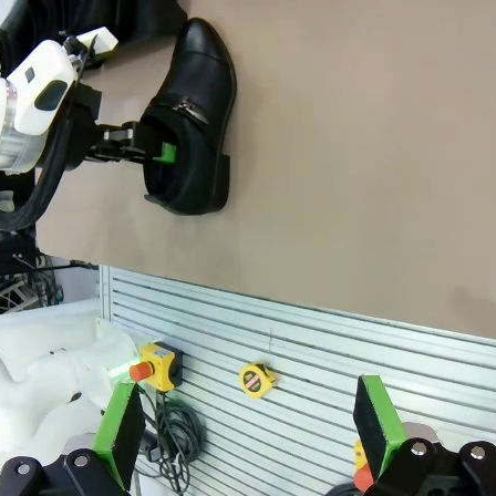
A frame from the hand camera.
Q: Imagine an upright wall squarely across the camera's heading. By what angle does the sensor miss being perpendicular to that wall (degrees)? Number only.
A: 38
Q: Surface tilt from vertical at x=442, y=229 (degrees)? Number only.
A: 90
